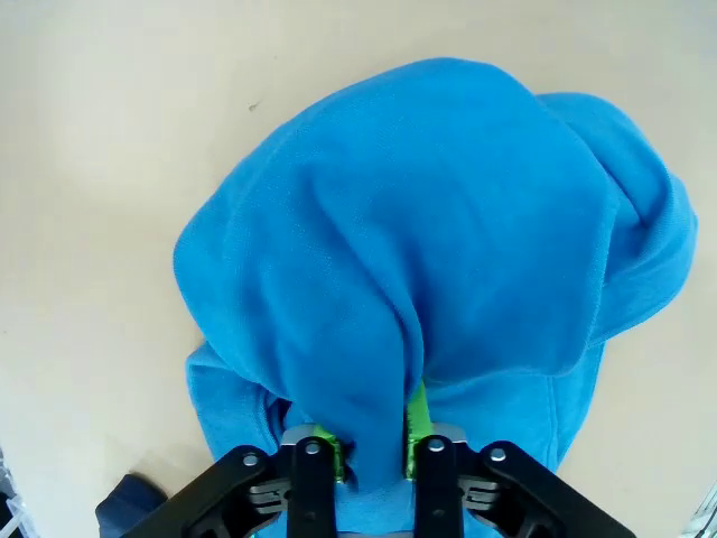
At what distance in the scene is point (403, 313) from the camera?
11.0 centimetres

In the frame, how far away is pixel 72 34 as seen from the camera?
146 mm

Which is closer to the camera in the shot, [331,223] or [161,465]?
[331,223]

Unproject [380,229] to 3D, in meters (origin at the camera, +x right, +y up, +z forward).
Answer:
(0.006, 0.011, 0.111)

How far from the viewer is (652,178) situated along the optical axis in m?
0.13

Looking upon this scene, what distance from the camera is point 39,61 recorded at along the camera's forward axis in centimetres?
14.8

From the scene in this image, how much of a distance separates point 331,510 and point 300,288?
2.27 inches

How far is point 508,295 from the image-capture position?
12.0 centimetres

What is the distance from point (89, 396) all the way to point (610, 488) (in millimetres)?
331

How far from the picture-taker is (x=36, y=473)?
0.674 feet

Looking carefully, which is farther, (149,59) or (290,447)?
(149,59)

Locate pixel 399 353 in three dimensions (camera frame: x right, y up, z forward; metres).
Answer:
(0.011, -0.022, 0.108)

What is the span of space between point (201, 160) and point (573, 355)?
16.5 cm

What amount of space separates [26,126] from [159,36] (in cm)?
9.2

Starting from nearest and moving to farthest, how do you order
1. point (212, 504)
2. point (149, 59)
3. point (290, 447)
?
point (212, 504) → point (290, 447) → point (149, 59)

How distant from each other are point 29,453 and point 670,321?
0.43 meters

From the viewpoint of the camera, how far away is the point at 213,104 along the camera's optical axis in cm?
15.8

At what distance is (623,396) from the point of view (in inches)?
7.51

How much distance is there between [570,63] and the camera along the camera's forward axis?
15.4cm

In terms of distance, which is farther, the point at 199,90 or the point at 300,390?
the point at 199,90

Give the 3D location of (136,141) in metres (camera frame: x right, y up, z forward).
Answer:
(-0.101, 0.059, 0.160)

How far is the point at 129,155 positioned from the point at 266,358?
0.12 metres

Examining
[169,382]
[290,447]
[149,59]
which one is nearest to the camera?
[290,447]
